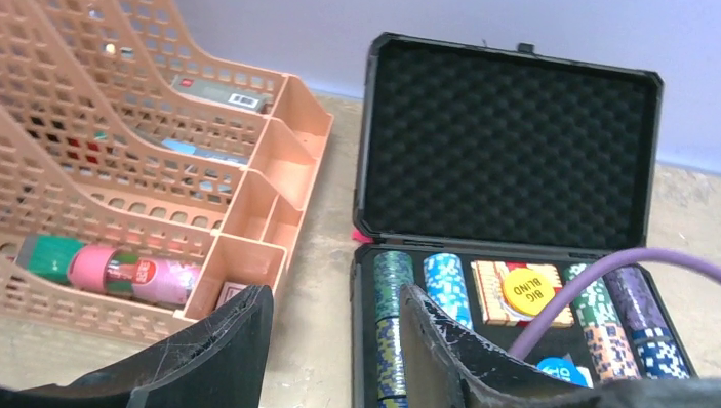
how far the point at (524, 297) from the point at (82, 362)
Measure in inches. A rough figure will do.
It comes to 16 inches.
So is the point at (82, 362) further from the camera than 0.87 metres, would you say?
no
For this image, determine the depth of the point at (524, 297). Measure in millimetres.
Somewhere near 409 millimetres.
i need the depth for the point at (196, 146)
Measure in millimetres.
About 530 millimetres.
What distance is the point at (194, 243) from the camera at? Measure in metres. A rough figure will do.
0.40 metres from the camera.
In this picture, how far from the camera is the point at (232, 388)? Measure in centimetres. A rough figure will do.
About 10 centimetres from the camera.
